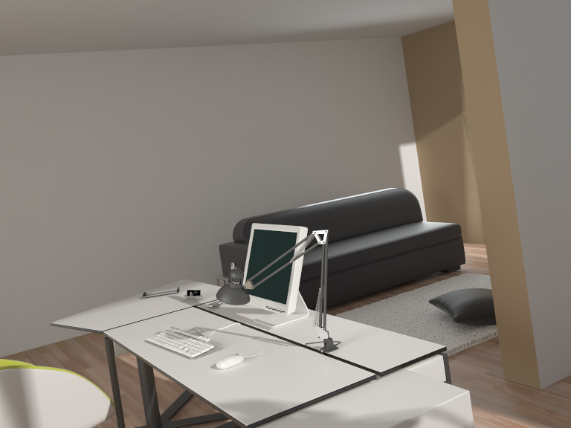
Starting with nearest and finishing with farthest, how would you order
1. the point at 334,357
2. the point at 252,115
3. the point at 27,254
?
1. the point at 334,357
2. the point at 27,254
3. the point at 252,115

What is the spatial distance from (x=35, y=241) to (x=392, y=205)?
3484 millimetres

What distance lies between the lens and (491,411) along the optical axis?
11.1ft

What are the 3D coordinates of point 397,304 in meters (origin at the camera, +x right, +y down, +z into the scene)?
(0.94, 0.75, 5.51)

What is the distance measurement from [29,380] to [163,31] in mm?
3805

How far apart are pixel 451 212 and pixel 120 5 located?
16.0 ft

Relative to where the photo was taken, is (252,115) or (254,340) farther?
(252,115)

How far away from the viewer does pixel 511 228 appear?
3.48 meters

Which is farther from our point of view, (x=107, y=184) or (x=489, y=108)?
(x=107, y=184)

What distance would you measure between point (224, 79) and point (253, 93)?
0.36m

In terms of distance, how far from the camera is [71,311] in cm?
622

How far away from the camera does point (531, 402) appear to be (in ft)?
11.1

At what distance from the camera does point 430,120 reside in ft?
26.1

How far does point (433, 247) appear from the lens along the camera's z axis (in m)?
6.28

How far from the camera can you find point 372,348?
246 cm

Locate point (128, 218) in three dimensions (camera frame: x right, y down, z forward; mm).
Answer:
(-1518, 40, 6461)

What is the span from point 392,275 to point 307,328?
330cm

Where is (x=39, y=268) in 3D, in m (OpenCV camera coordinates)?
(-2.21, 0.48, 6.07)

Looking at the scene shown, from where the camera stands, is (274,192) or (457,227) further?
(274,192)

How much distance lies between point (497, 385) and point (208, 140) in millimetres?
4122

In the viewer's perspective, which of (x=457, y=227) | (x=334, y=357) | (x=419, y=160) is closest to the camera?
(x=334, y=357)

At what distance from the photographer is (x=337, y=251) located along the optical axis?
584 cm

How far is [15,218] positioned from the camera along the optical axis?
5957mm
